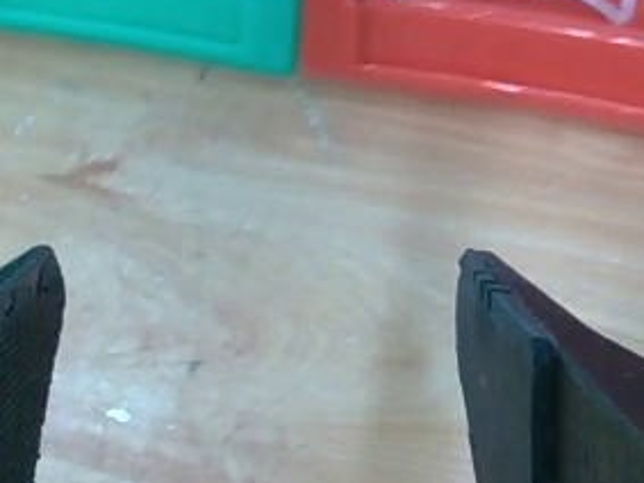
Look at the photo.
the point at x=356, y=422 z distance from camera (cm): 28
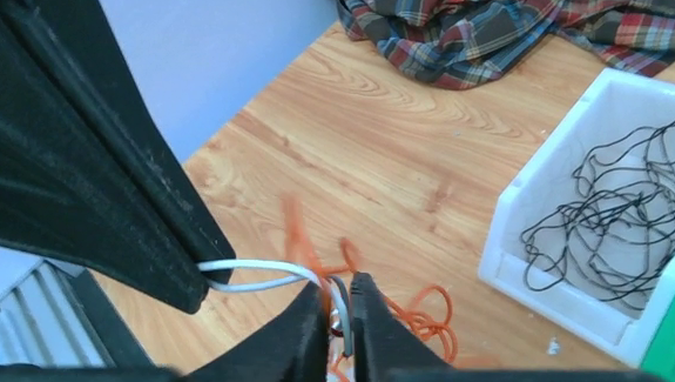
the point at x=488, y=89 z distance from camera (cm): 52
